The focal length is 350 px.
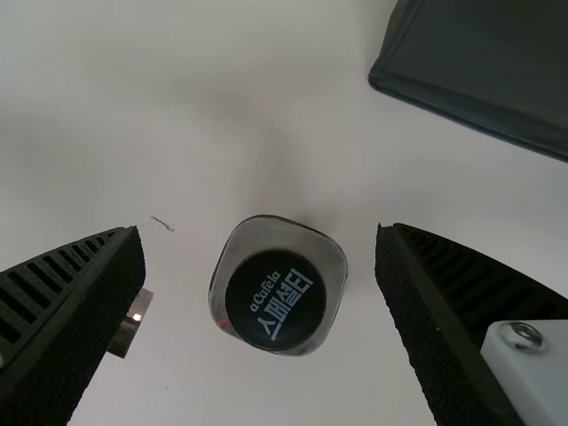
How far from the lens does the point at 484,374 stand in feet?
0.200

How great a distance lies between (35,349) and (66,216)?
0.904 feet

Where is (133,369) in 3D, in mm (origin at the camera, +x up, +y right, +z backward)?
(-130, -125, -285)

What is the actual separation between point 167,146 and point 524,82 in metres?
0.275

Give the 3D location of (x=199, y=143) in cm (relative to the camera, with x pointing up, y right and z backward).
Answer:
(6.1, -7.5, -30.4)

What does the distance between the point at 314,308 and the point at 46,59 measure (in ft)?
1.099

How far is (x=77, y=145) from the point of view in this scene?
1.000ft

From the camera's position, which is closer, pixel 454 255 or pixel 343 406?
pixel 454 255

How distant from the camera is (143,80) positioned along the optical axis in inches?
12.22

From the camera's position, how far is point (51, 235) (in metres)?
0.298

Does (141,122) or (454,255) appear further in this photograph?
(141,122)

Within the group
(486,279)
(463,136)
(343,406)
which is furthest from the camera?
(463,136)

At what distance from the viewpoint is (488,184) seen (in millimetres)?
302

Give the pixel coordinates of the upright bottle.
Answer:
(277,297)

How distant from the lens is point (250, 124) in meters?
0.306

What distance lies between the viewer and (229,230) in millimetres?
296

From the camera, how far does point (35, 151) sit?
0.304m

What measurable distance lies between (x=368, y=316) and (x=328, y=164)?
0.132m
